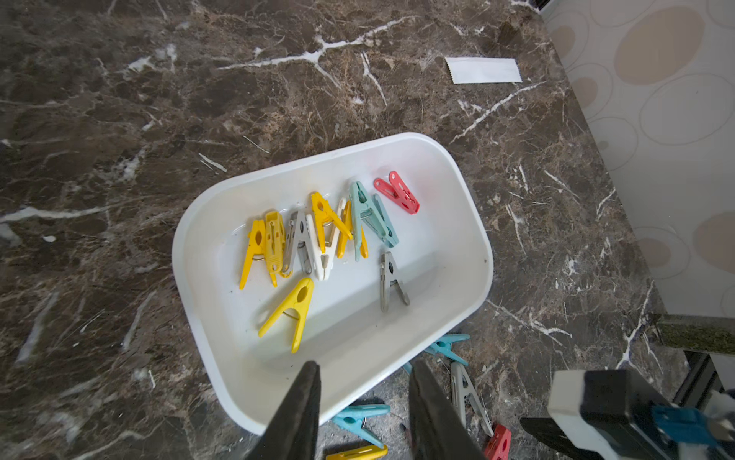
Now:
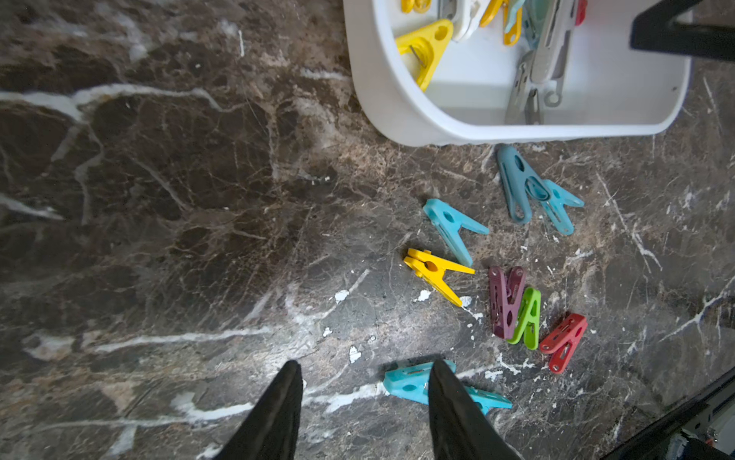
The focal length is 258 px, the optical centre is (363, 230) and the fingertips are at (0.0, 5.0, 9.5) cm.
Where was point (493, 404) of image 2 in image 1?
out of view
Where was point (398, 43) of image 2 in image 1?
[270, 322]
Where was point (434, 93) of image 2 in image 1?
[315, 325]
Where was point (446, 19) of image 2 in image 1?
[306, 276]
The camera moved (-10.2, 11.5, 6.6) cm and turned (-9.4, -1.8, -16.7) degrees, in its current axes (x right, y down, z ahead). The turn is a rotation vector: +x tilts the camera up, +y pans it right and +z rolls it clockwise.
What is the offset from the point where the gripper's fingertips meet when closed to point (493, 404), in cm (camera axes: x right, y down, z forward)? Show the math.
In image 1: out of view, so can't triangulate
Depth: about 20.4 cm
Right of the camera: about 10.3 cm
Down from the camera: about 12.9 cm
From the fingertips = (right, down, depth) - fingertips = (10.3, 12.9, 20.4) - (0.0, 5.0, 9.5) = (10.3, 7.9, 10.9) cm
Between the fingers? no
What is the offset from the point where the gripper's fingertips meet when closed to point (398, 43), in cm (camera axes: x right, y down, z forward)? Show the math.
In image 1: (270, 322)
Lens distortion: small, but non-square pixels can throw off triangulation
Depth: about 15.4 cm
Right of the camera: about 2.1 cm
Down from the camera: about -10.5 cm
From the fingertips = (right, down, depth) - fingertips = (2.1, -10.5, 15.4) - (0.0, 5.0, 9.5) = (2.1, -15.5, 5.9) cm
Between the fingers? no
